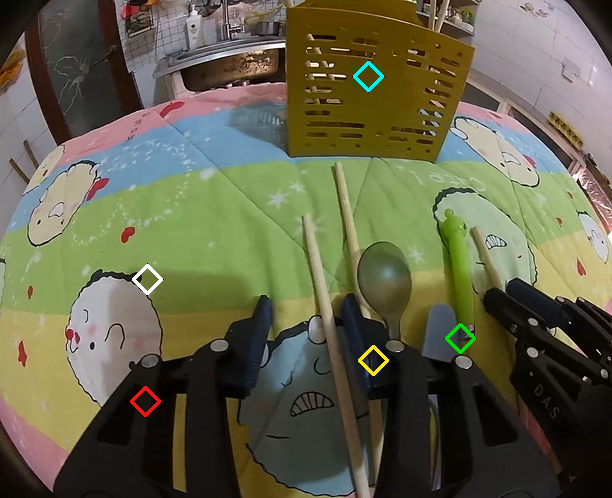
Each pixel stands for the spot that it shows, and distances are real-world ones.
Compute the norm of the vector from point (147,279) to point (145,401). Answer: approximately 0.101 meters
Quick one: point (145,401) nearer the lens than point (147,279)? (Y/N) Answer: Y
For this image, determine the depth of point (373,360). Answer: approximately 0.074 meters
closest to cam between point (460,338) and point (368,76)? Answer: point (460,338)
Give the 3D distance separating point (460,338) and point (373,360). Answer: approximately 0.070 meters
